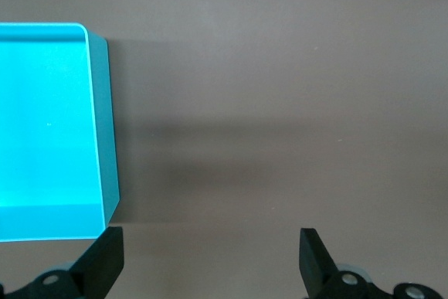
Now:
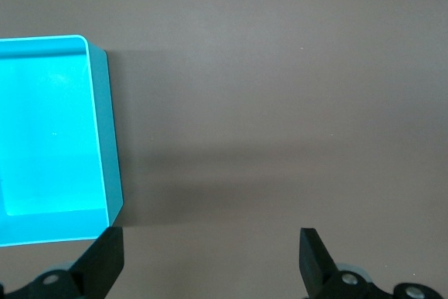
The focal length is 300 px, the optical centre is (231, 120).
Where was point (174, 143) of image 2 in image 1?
[175, 139]
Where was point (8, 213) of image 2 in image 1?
out of view
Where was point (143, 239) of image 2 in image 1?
[139, 236]
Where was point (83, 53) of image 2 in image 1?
[82, 41]
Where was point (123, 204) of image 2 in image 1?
[120, 200]
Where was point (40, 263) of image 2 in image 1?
[32, 256]
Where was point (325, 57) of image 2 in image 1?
[338, 58]
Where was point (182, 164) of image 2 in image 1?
[183, 161]
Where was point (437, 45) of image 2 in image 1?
out of view
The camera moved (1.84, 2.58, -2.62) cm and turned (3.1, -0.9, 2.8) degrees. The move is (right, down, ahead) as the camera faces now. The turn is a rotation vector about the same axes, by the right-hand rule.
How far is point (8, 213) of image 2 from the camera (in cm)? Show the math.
Same point in image 1: out of view, so can't triangulate
Estimated depth ~ 57.1 cm
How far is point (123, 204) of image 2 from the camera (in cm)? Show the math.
Same point in image 1: (120, 200)
Lens distortion: small
Without the rotation = (120, 200) rotated by (-3.1, 0.9, -2.8) degrees = (128, 222)
Disparity in y = 222 - 204 = 18 px
Pixels from centre = 222 - 120 = 102 px
Depth = (focal length * move down - pixels from centre * move ahead) / disparity = (300 * 2.58 - 102 * (-2.62)) / 18 = (774 - (-267.24)) / 18 = 1041.24 / 18 = 57.8 cm
